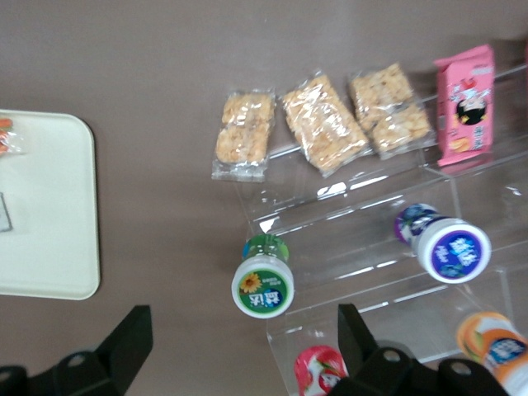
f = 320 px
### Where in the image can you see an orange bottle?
(494, 348)

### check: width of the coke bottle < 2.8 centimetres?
no coke bottle in this image

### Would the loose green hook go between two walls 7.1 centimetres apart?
no loose green hook visible

